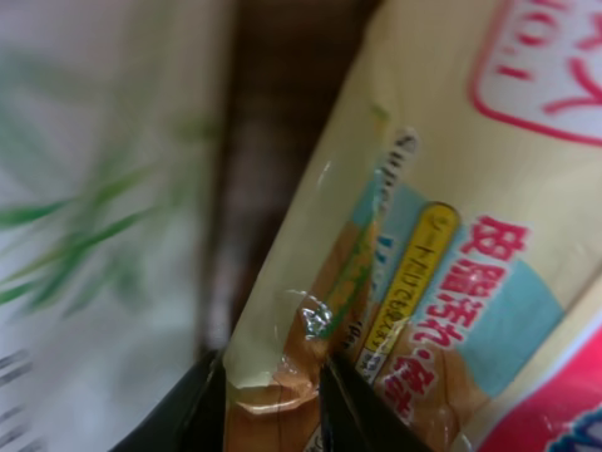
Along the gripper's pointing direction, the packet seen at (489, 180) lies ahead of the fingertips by 0.009 m.
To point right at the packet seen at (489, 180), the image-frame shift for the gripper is up.
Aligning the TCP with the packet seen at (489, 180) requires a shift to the right.
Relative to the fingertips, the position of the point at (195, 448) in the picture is lower.
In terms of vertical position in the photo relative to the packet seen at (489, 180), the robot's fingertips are further down.
